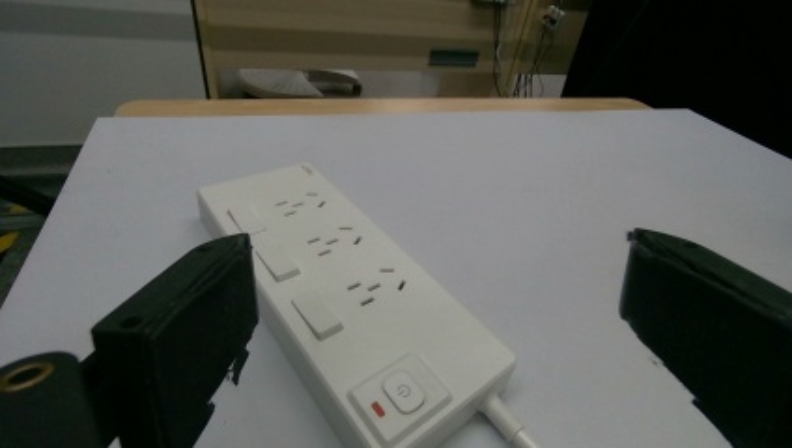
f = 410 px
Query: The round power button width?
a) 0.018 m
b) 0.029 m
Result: a) 0.018 m
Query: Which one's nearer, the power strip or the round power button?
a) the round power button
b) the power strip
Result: a) the round power button
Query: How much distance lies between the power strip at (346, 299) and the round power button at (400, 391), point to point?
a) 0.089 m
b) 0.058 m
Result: b) 0.058 m
